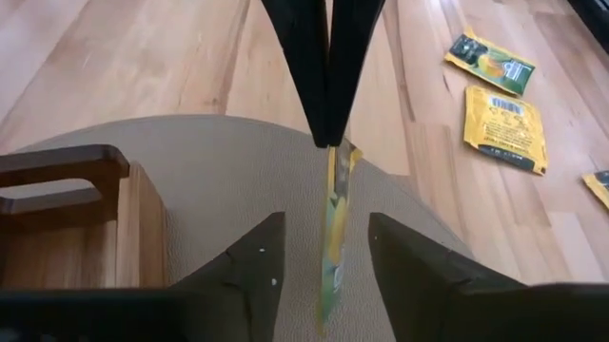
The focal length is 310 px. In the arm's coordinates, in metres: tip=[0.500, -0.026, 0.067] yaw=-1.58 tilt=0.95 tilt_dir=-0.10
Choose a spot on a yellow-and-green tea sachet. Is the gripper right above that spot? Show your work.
Yellow-and-green tea sachet: pixel (335, 218)
Going straight down, the gripper lands at: (324, 239)
Offset right in the picture ≈ 0.004 m
Offset up in the picture ≈ 0.007 m
Picture right, in the arm's axes = (cos(yaw), sin(yaw)) = (cos(-1.58), sin(-1.58)) = (-0.009, -1.000)
Picture up, in the arm's axes = (-sin(yaw), cos(yaw)) = (1.000, -0.009)
Move = offset right * picture right + offset up * picture up = 0.004 * (-0.009, -1.000) + 0.007 * (1.000, -0.009) = (0.007, -0.004) m
Target = tip + move = (0.500, -0.026) + (0.007, -0.004) = (0.507, -0.030) m
Distance to move = sqrt(0.007^2 + (-0.004)^2) = 0.008 m
Lined up (within 0.02 m)? 0.008 < 0.02, so yes
